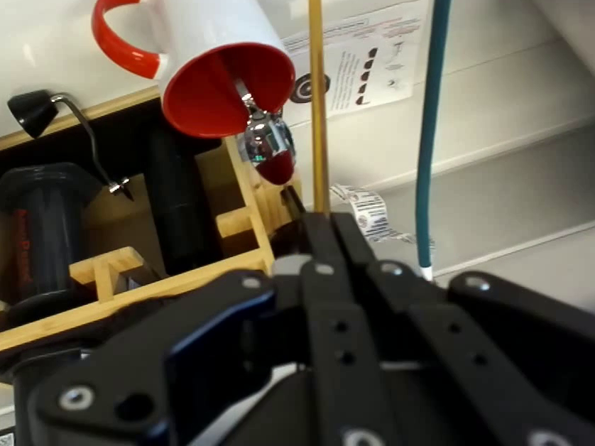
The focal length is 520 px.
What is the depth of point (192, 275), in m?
0.393
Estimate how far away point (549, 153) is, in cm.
60.6
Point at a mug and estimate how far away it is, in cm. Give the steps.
Position in the image: (216, 13)
Endpoints: (150, 78), (260, 5)
Size in the image = sqrt((260 - 150)^2 + (78 - 5)^2) = 132 px
Actual size ≈ 8.9 cm
Depth = focal length * actual size / size in the image = 520 * 8.9 / 132 = 35.1 cm
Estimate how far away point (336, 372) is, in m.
0.084
